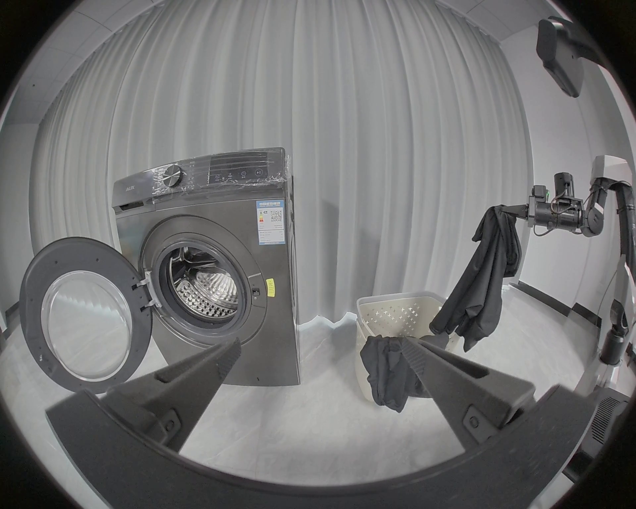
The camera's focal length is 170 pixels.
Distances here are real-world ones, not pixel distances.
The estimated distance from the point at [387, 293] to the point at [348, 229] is 0.47 meters.
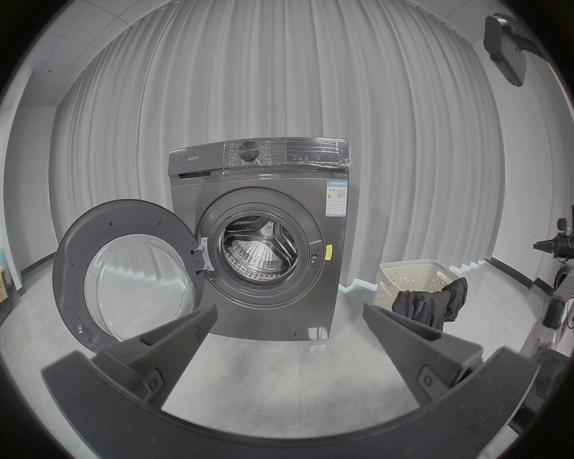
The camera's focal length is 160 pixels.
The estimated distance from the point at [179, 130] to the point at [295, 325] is 1.26 meters.
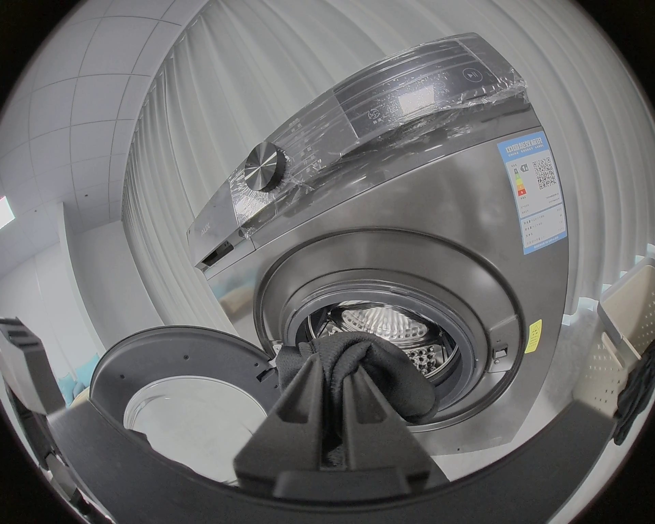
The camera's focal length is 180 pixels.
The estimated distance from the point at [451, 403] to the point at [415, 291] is 0.25 meters.
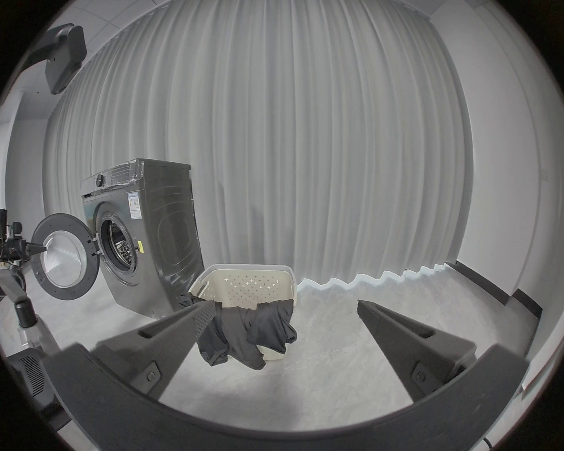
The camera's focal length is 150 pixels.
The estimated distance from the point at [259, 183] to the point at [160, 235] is 0.58 meters.
